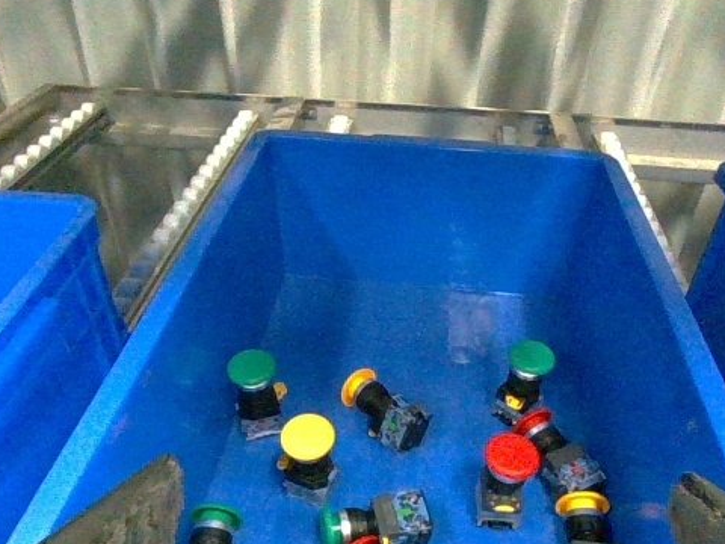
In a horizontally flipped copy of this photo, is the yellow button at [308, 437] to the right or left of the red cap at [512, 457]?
right
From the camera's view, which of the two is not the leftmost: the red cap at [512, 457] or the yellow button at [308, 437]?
the red cap
